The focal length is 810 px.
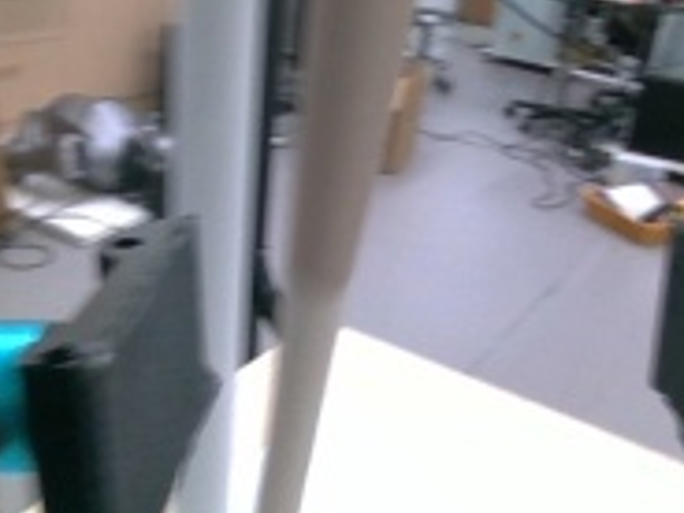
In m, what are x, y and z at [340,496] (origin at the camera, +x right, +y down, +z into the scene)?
(-0.001, 0.163, 0.551)

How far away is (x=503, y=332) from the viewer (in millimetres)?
2123

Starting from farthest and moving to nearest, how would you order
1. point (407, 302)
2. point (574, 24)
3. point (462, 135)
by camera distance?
point (574, 24) → point (462, 135) → point (407, 302)

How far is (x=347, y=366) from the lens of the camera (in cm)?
72.0

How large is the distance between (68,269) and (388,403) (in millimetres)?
1640

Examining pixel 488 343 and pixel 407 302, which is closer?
pixel 488 343

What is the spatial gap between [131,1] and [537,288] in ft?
6.18

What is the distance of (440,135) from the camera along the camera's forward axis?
12.183 feet

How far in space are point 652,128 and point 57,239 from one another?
2.51m

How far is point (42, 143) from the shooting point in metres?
2.45

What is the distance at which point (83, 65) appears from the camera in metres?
2.98

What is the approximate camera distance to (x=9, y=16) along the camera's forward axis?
8.700 feet

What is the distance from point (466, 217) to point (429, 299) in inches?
26.20

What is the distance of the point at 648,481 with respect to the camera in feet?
1.97

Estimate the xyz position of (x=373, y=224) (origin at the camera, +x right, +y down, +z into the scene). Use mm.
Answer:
(106, -105, 2667)

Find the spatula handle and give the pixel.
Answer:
(347, 165)

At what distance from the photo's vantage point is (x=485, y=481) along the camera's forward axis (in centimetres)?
57.9

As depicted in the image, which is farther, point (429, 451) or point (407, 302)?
point (407, 302)
